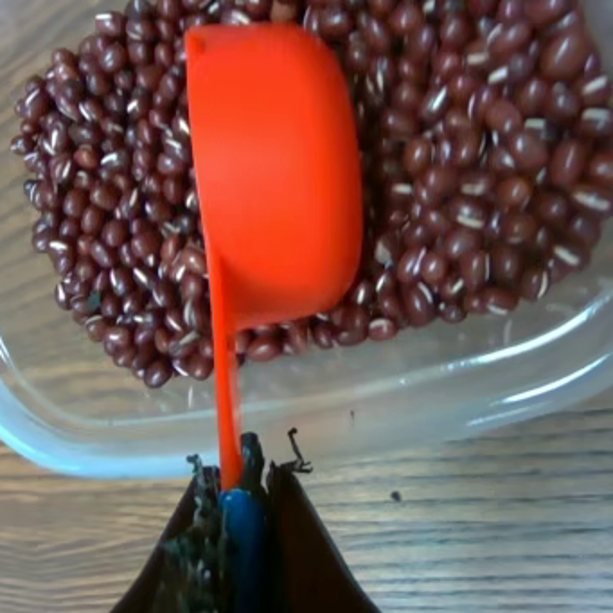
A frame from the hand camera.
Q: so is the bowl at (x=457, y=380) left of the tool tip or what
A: No
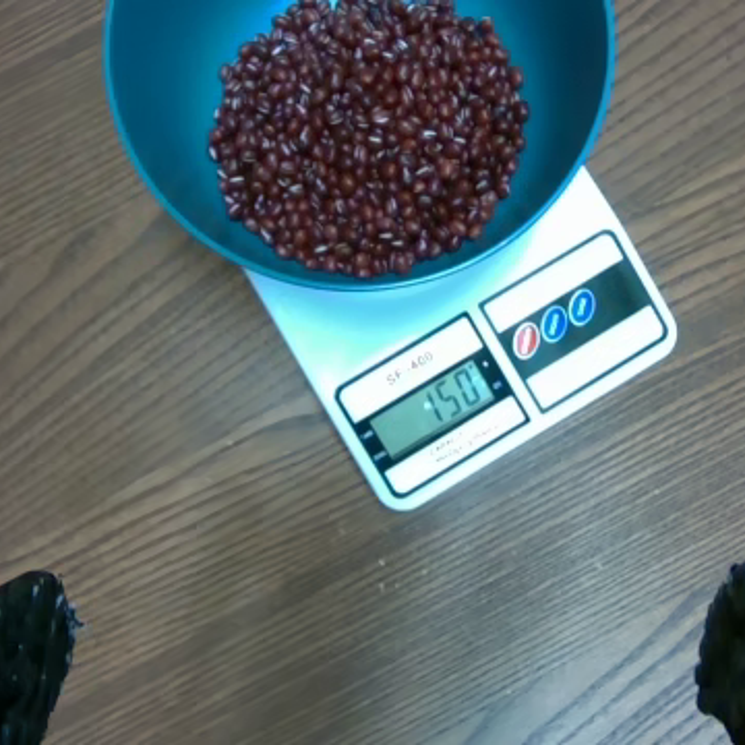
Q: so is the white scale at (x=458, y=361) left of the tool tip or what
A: No
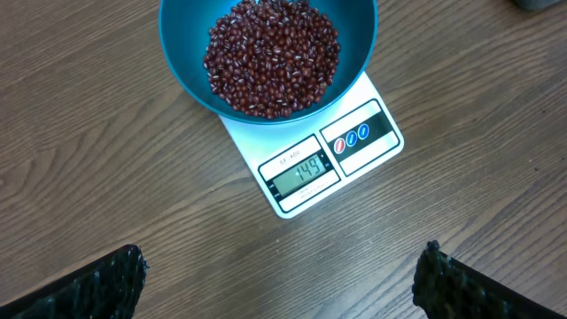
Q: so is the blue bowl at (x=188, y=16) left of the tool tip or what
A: Yes
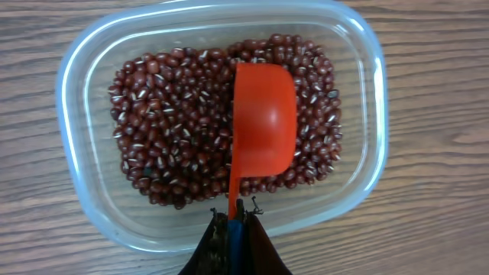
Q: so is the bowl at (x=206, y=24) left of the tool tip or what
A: Yes
